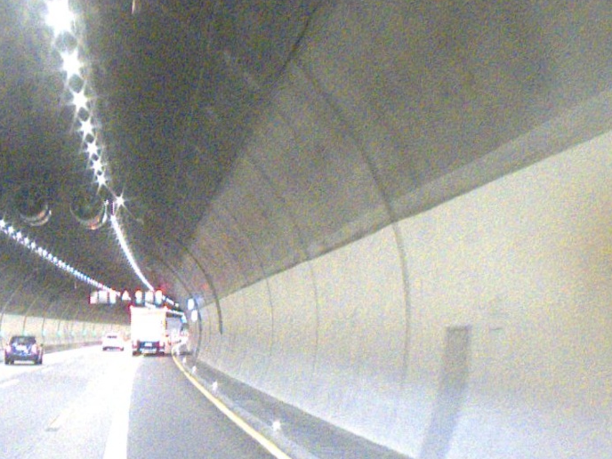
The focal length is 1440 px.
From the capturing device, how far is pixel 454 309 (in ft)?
57.2

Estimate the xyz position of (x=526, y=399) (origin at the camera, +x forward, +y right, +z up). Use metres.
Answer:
(13.96, 2.11, -1.56)

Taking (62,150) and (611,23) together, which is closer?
(611,23)

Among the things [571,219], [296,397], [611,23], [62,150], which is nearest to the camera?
[611,23]

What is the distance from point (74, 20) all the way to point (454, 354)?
43.5ft

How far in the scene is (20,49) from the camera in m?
34.0

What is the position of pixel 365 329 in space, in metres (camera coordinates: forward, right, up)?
(23.97, 0.97, -1.58)

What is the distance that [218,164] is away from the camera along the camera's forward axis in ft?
114

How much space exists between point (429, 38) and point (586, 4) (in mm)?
3909

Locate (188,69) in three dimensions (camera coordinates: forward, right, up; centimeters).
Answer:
(2724, -223, 287)

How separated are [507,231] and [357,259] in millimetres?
9361

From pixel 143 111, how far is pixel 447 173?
66.5ft

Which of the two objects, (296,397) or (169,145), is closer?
(296,397)

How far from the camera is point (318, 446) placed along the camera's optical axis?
19.6m

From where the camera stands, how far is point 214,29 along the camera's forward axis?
74.6ft

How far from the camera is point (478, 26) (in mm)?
13411

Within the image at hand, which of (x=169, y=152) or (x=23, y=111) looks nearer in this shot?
(x=169, y=152)

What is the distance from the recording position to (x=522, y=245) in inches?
569

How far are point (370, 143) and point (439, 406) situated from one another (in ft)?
12.8

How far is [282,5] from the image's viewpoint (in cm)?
1870

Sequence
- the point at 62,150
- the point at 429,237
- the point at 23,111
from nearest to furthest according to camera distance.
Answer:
the point at 429,237
the point at 23,111
the point at 62,150

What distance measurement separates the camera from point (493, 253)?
610 inches

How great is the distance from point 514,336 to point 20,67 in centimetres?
2489
